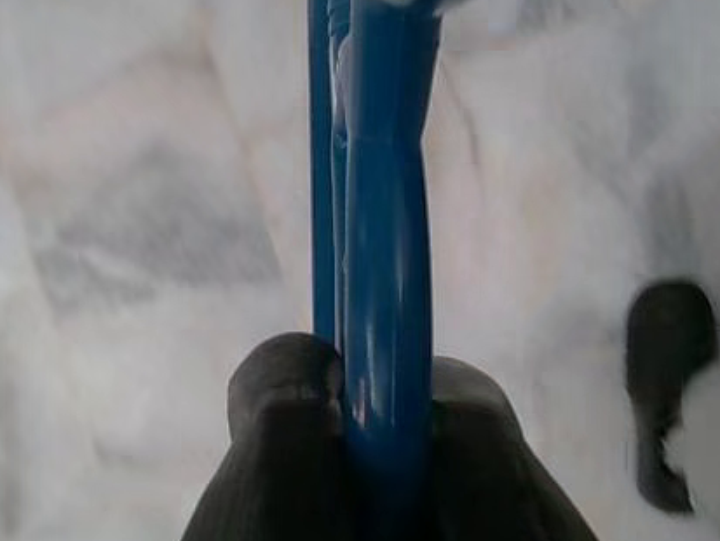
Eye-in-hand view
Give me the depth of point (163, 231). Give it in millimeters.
approx. 680 millimeters
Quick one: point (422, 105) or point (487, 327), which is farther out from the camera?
point (487, 327)
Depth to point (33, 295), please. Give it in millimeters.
approx. 703 millimeters
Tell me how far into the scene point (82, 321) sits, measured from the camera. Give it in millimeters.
approx. 692 millimeters
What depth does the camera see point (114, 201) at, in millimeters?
approx. 688 millimeters
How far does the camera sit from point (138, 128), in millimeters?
approx. 683 millimeters
